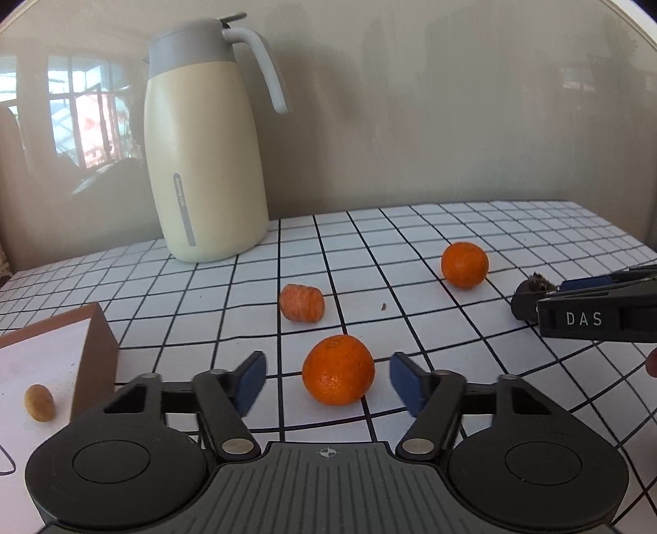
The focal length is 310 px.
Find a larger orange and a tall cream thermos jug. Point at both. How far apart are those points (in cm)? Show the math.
Larger orange: at (338, 368), depth ≈ 15.5 cm
Tall cream thermos jug: at (199, 128), depth ≈ 26.0 cm
Difference across the image ≈ 23.9 cm
Depth difference = 26.0 - 15.5 = 10.5 cm
Distance = √(difference across the image² + depth difference²) = √(23.9² + 10.5²) = 26.1 cm
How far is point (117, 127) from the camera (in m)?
0.350
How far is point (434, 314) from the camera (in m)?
0.231
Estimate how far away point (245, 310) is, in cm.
25.4
